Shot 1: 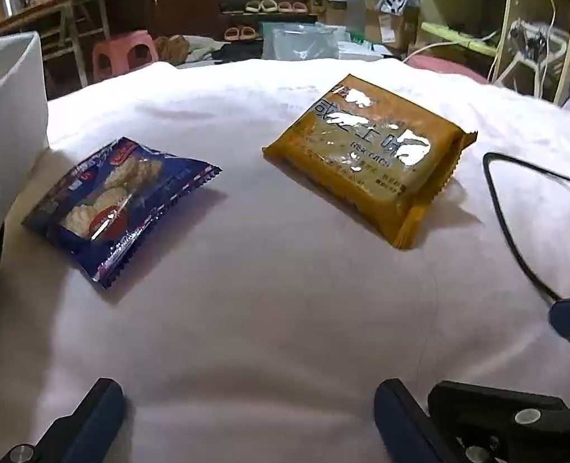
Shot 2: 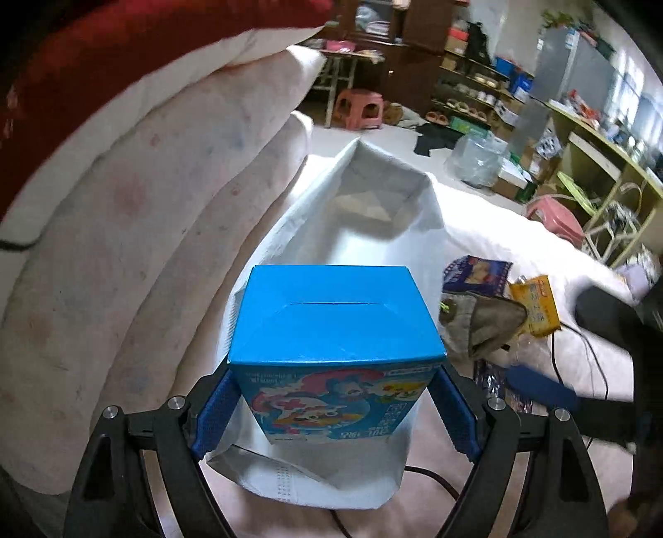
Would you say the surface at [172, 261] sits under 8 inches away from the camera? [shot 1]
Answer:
yes
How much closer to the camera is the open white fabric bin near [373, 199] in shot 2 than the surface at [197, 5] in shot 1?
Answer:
51.1 inches
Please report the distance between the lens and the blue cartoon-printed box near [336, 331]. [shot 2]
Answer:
3.3 inches
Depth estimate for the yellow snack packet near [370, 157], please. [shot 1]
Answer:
6.5 inches
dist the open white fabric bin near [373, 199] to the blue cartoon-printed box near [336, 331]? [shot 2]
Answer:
9.9 inches
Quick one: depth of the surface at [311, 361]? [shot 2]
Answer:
3.0 inches
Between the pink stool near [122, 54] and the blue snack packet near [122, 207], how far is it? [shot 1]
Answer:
58.4 inches
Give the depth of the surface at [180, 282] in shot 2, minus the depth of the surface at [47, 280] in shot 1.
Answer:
2.8 inches
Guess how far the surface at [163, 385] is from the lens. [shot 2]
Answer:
7.2 inches
